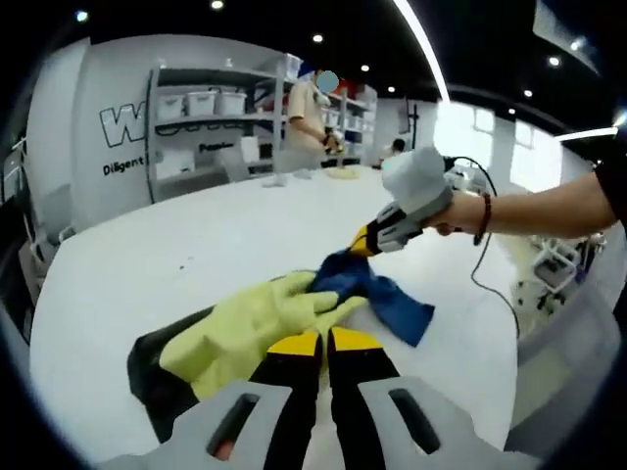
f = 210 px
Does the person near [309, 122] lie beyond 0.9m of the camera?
yes

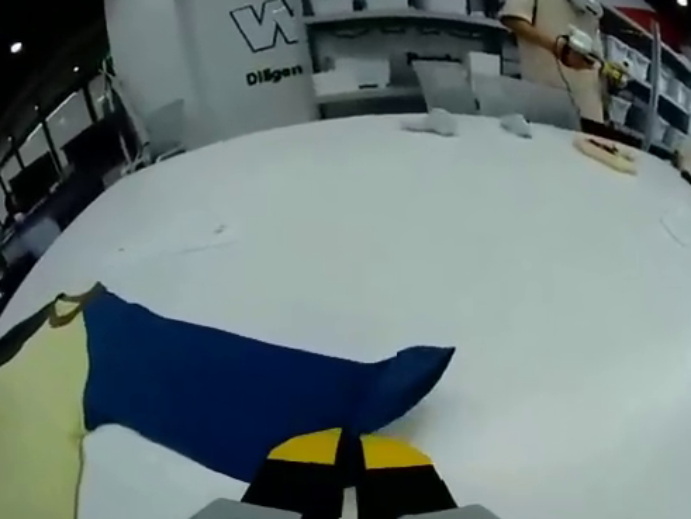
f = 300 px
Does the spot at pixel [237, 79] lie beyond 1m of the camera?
yes

